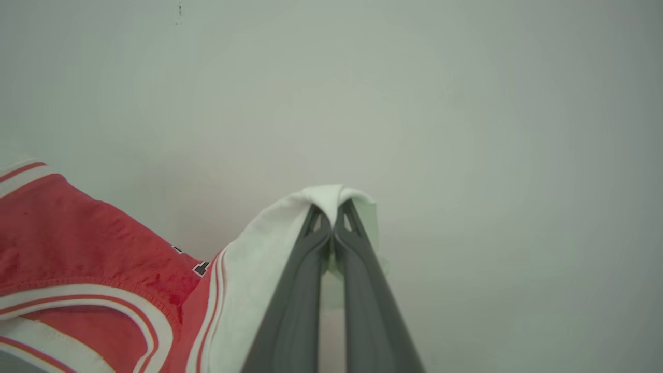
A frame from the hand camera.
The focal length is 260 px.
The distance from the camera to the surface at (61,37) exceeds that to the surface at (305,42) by 4 inches.
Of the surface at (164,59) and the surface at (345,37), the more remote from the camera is the surface at (164,59).
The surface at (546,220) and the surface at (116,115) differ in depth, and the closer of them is the surface at (546,220).
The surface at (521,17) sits 9 inches from the camera.
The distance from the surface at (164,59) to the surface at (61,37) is 9 inches.
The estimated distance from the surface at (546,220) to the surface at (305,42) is 13 inches.
